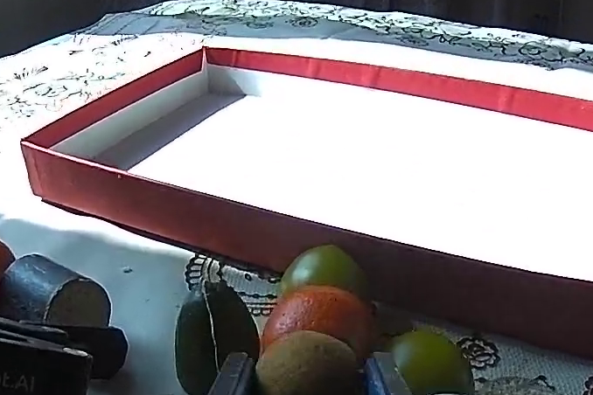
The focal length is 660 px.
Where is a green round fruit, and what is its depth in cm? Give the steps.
Location: (321, 264)
Opposite edges: (287, 268), (363, 273)
Apparent size = sqrt((363 - 287)^2 + (273 - 268)^2) = 76 px
True size: about 2.8 cm
Distance from the camera = focal length * true size / apparent size = 660 * 2.8 / 76 = 24.3 cm
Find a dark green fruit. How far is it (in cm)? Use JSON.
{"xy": [214, 327], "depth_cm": 21.4}
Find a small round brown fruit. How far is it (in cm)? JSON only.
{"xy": [306, 374], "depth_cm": 12.8}
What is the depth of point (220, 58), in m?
0.466
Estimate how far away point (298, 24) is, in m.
0.635
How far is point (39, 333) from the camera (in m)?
0.177
